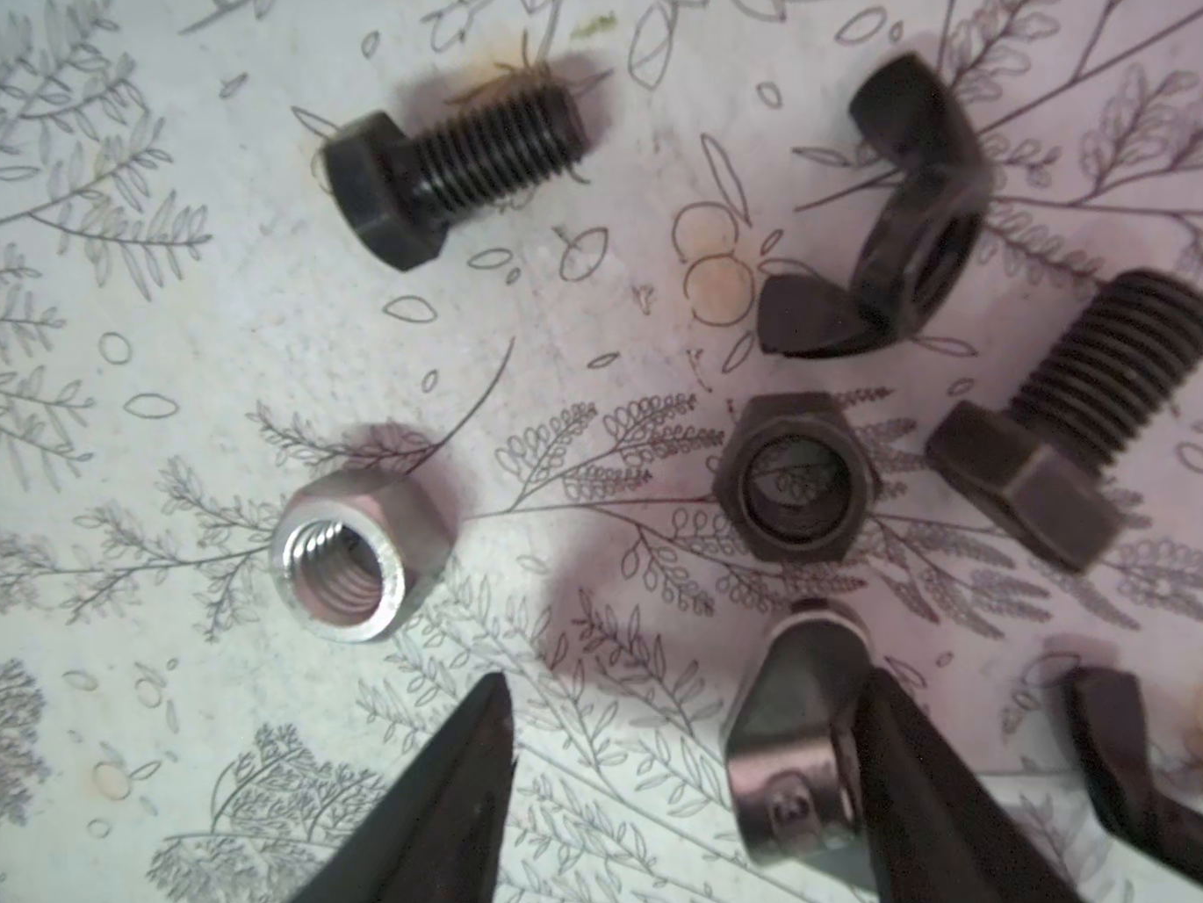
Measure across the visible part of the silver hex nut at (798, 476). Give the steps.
Actual size ~ 2.1 cm
Edges: (714, 478), (875, 475)
Size in the image = sqrt((875 - 714)**2 + (478 - 475)**2) = 161 px
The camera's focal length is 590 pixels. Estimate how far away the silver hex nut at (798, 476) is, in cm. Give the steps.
Depth = focal length * actual size / size in the image = 590 * 2.1 / 161 = 7.7 cm
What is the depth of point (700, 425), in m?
0.093
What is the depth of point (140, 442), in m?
0.110
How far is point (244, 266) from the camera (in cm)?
10.0
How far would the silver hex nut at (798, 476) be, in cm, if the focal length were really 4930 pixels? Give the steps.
Depth = focal length * actual size / size in the image = 4930 * 2.1 / 161 = 64.3 cm
